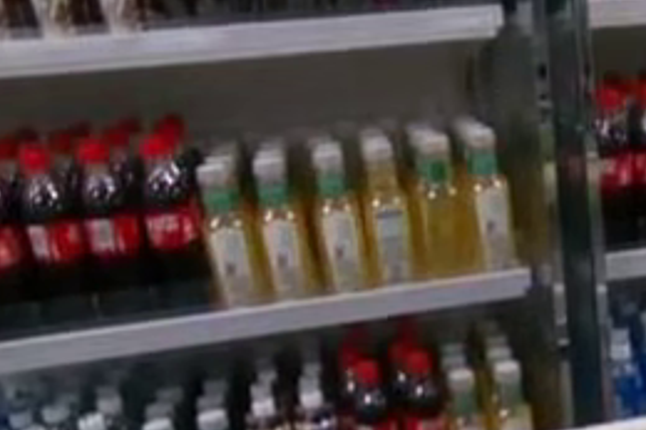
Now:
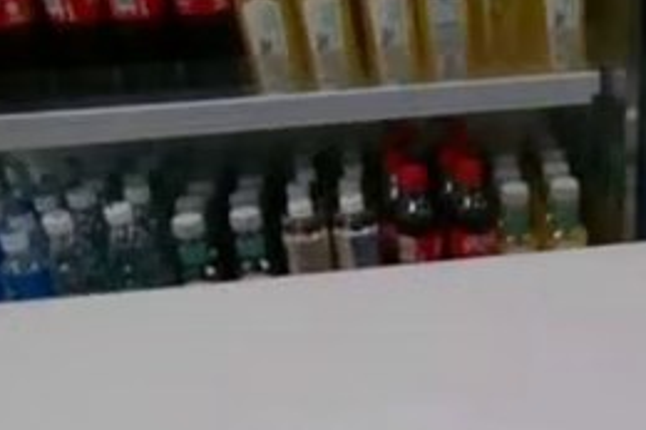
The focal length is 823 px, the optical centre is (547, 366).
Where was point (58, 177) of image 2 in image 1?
[33, 394]
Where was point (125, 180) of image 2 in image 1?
[97, 392]
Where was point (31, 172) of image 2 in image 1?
[5, 390]
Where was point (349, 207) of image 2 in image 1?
[308, 403]
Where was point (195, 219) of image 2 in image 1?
[164, 425]
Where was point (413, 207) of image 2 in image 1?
[369, 399]
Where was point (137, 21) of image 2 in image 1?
[115, 255]
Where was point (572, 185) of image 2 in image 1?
[514, 367]
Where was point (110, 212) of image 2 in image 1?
[83, 424]
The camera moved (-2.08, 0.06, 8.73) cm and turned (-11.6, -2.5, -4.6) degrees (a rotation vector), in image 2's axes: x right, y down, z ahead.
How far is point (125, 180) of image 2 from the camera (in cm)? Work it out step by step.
Same point in image 1: (97, 392)
Lens distortion: small
Corrected for the turn = (97, 392) rotated by (11.6, 2.5, 4.6) degrees = (141, 191)
Disparity in x = 141 − 125 = 16 px
Pixels from centre = 141 − 547 = -406 px
Depth = (focal length × move right − pixels from centre × move ahead) / disparity = (823 × (-2.08) − (-406) × 8.73) / 16 = (-1711.84 − (-3544.38)) / 16 = 1832.54 / 16 = 114.5 cm
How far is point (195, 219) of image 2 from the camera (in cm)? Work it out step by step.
Same point in image 1: (164, 425)
Lens distortion: small
Corrected for the turn = (164, 425) rotated by (11.6, 2.5, 4.6) degrees = (207, 229)
Disparity in x = 207 − 195 = 12 px
Pixels from centre = 207 − 547 = -340 px
Depth = (focal length × move right − pixels from centre × move ahead) / disparity = (823 × (-2.08) − (-340) × 8.73) / 12 = (-1711.84 − (-2968.2)) / 12 = 1256.36 / 12 = 104.7 cm
